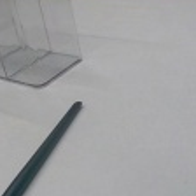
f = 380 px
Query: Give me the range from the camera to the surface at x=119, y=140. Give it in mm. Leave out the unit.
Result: 240
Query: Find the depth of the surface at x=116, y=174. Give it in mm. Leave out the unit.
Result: 214
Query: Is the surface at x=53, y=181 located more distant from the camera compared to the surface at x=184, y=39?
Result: no
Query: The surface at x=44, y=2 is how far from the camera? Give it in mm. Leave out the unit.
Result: 296
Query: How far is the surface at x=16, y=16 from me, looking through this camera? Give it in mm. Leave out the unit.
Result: 284
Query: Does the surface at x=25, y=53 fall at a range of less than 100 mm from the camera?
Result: no
